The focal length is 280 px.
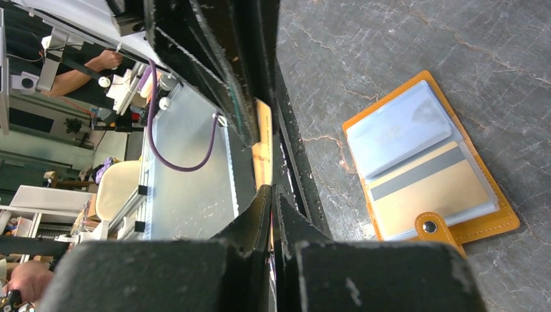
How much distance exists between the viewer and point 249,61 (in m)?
0.14

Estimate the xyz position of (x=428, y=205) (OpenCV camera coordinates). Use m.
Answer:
(0.127, 0.040, 0.230)

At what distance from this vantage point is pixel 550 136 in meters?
0.20

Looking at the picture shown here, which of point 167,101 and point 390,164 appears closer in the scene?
point 390,164

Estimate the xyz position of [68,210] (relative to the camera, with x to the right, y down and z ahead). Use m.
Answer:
(-2.402, 0.621, 3.247)

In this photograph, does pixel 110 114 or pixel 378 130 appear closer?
pixel 378 130

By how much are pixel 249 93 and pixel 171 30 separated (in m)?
0.05

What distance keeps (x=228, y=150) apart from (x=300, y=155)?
17.9cm

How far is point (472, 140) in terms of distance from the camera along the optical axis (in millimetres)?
231

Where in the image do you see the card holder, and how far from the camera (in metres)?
(503, 224), 0.195 metres

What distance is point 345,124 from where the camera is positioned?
1.067ft

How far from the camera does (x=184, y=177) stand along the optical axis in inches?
25.03

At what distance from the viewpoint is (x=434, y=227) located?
0.701 ft

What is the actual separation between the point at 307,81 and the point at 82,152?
541.7cm

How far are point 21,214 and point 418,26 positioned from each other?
419.4cm

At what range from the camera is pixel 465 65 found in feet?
0.82

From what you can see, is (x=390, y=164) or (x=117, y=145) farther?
(x=117, y=145)

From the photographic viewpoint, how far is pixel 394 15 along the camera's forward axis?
1.058 ft
